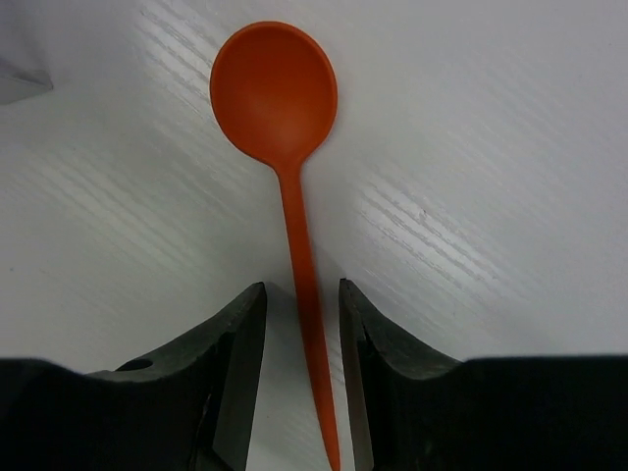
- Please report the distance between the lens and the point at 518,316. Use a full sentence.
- Measured from the camera, the point at 518,316 is 0.160 metres away.
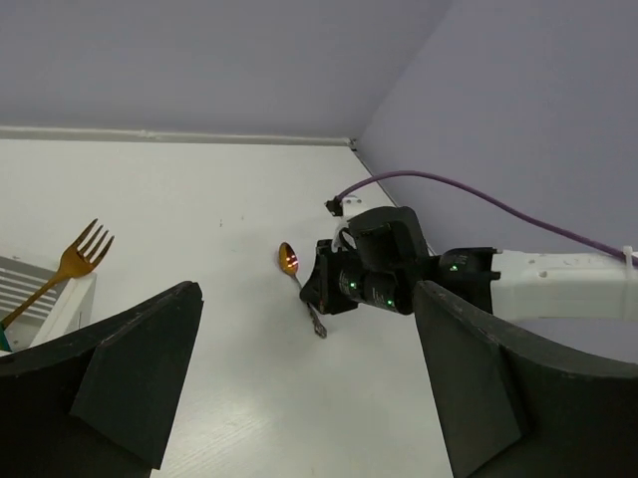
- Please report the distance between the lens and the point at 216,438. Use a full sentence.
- Measured from the camera, the point at 216,438 is 0.418 metres away.
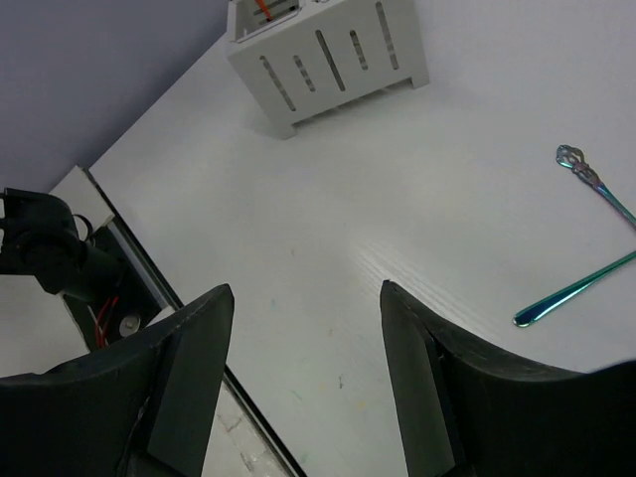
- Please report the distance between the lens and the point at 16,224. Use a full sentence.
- Measured from the camera, the point at 16,224 is 0.363 metres away.
